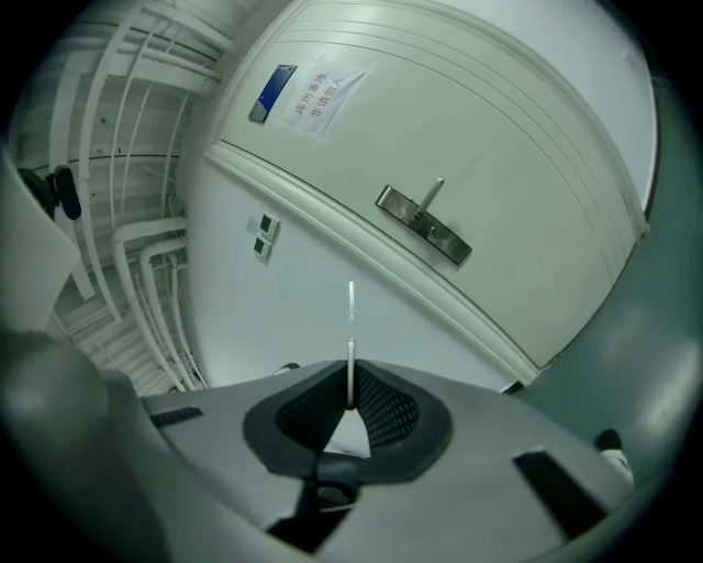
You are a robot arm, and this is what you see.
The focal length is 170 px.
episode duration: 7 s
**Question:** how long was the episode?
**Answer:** The episode was 7 s long.

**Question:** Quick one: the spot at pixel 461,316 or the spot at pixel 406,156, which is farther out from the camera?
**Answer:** Of the spot at pixel 406,156 and the spot at pixel 461,316, the one farther from the camera is the spot at pixel 461,316.

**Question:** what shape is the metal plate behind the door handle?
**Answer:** Long, narrow rectangle

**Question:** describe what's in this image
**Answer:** A fisheye view over a grey and black gripper shows a closed pale door with a metal lever handle, a paper sign and a blue plate, next to a white wall with switches and exposed white pipes overhead.

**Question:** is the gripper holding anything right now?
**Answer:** No, nothing

